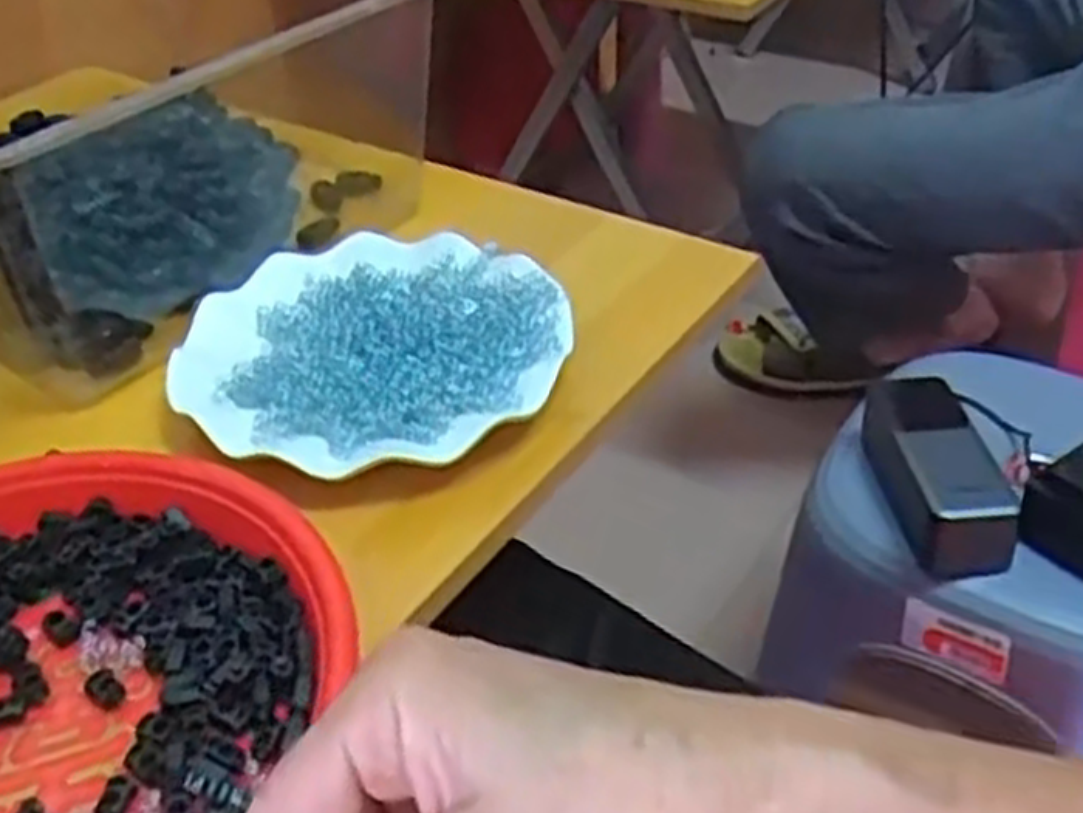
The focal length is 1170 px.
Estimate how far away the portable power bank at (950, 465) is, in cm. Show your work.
Edges: (893, 379), (991, 575)
True size ~ 13.8 cm
Apparent size = sqrt((991 - 893)**2 + (575 - 379)**2) = 219 px
Depth = focal length * true size / apparent size = 1170 * 13.8 / 219 = 73.7 cm
